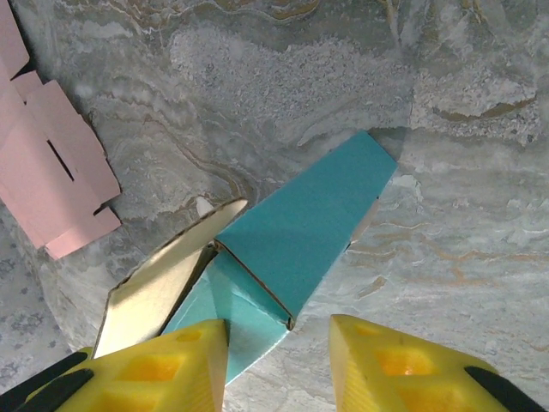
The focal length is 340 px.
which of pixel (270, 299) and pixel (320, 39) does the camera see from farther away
It's pixel (320, 39).
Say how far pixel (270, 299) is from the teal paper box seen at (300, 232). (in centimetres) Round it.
The distance is about 3 centimetres.
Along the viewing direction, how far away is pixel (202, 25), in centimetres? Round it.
That's 22 centimetres.
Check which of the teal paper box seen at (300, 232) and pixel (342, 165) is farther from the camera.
I think pixel (342, 165).
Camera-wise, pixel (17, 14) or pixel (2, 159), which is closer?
It's pixel (17, 14).
